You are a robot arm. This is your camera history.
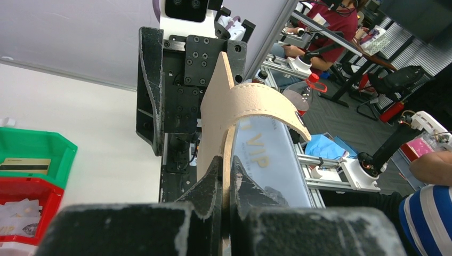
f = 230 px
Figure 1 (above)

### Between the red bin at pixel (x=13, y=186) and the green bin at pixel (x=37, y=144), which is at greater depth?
It would be the green bin.

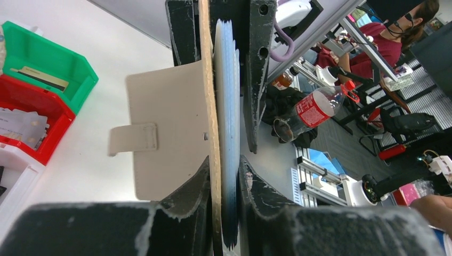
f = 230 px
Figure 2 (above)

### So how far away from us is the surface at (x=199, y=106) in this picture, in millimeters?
I'd estimate 172 millimeters.

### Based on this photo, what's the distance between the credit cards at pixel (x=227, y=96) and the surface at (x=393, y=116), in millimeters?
4304 millimeters

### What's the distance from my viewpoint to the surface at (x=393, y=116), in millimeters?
3568 millimeters or so.

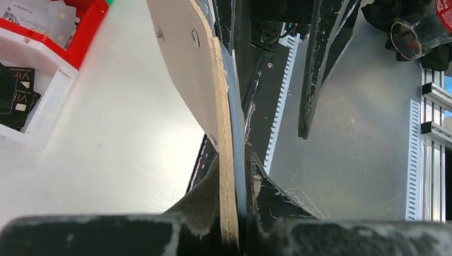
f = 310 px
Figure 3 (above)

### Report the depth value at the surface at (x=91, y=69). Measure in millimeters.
That's 475 millimeters.

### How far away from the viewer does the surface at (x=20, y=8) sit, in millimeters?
It's about 447 millimeters away.

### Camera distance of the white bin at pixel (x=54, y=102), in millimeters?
It's roughly 415 millimeters from the lens.

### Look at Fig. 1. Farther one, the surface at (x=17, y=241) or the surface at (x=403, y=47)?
The surface at (x=403, y=47) is further away.

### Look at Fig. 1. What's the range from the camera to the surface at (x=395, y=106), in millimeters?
Close to 3544 millimeters.

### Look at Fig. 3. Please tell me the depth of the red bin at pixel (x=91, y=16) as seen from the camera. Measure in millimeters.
Looks like 451 millimeters.

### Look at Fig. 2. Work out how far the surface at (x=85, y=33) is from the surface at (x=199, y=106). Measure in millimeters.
About 644 millimeters.

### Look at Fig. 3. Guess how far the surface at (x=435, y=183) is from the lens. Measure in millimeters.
Depth: 695 millimeters.

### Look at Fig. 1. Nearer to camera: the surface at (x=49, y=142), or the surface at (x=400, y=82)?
The surface at (x=49, y=142) is in front.

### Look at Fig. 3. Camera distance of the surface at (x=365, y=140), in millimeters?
It's about 646 millimeters away.

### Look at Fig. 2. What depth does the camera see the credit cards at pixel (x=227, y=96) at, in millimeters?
Looks like 99 millimeters.

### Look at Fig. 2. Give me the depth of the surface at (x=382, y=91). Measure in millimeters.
3507 millimeters.

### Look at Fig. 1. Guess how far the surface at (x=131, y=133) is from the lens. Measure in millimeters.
Around 718 millimeters.

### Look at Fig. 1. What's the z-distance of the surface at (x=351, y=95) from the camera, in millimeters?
About 3898 millimeters from the camera.

